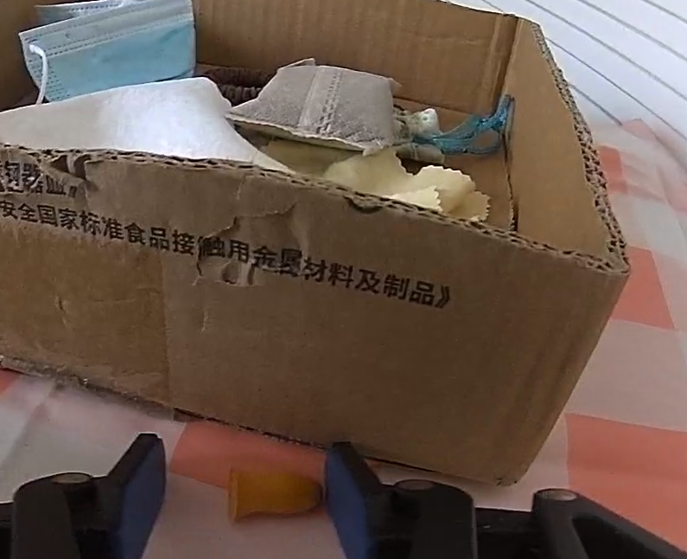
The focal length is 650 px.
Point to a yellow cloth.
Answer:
[406, 187]

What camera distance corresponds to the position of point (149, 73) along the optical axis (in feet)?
0.878

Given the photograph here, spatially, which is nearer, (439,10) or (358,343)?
(358,343)

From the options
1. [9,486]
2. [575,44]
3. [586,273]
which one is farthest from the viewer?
[575,44]

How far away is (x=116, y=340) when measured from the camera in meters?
0.154

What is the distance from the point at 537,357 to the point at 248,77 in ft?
0.754

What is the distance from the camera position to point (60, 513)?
0.086m

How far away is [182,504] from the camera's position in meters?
0.152

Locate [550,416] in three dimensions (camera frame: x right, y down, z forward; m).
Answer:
(0.050, 0.032, 0.146)

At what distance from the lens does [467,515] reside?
3.76 inches

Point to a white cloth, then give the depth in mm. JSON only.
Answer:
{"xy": [138, 118], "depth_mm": 228}

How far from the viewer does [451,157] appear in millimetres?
289

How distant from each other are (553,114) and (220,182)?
0.141 m

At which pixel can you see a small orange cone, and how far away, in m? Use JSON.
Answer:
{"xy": [273, 495], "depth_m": 0.154}

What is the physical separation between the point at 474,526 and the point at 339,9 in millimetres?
302

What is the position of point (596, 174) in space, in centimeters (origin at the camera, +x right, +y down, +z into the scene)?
(6.7, -2.8, 16.0)

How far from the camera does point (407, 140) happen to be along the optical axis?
0.272 meters

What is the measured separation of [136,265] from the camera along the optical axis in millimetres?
138

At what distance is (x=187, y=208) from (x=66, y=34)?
0.545ft

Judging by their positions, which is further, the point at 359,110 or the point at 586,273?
the point at 359,110
